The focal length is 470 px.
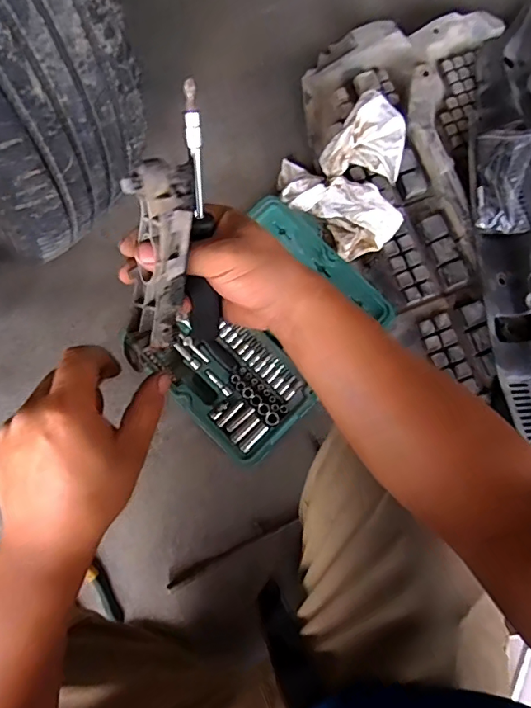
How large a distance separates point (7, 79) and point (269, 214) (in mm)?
473

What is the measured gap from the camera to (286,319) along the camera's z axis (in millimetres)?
340

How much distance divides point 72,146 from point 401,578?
47.4cm

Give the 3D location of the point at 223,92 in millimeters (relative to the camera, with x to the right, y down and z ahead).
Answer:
(-81, -499, 907)

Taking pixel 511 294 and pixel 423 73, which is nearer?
pixel 511 294

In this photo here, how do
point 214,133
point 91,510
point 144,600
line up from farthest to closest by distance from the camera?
point 214,133
point 144,600
point 91,510

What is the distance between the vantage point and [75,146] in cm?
43.5

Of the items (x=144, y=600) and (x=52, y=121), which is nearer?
(x=52, y=121)

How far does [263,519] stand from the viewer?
72.6 cm

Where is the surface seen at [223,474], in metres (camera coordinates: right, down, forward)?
(-0.066, 0.186, 0.737)

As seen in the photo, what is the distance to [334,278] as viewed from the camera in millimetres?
782

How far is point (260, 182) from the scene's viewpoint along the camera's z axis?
2.681 feet

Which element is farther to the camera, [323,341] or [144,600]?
[144,600]

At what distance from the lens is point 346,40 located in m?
0.847

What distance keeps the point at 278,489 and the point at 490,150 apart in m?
0.663

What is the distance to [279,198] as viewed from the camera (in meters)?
0.790

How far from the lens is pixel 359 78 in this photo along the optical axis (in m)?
0.837

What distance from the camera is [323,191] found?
77.7 centimetres

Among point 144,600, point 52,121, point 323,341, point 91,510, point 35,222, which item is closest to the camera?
point 91,510

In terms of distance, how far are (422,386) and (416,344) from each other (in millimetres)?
472

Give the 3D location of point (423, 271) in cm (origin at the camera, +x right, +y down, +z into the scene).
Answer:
(26.2, -13.6, 78.6)

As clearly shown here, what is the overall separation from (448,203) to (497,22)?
0.379m

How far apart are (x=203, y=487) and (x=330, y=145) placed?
59.5 cm
